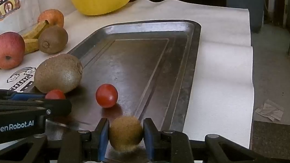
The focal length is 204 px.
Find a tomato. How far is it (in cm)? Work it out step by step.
Pixel: (106, 95)
Endpoints: (98, 87), (115, 104)
Size in pixels = sqrt((115 - 98)**2 + (104 - 87)**2) = 24 px
Actual size ~ 2.5 cm
Distance from the camera = focal length * actual size / size in pixels = 204 * 2.5 / 24 = 21.2 cm
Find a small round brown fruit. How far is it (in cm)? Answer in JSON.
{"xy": [124, 132], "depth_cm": 12.7}
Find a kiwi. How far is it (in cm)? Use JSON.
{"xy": [59, 73], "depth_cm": 22.6}
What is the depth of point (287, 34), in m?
1.54
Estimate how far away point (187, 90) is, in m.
0.19
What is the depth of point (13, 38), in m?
0.33
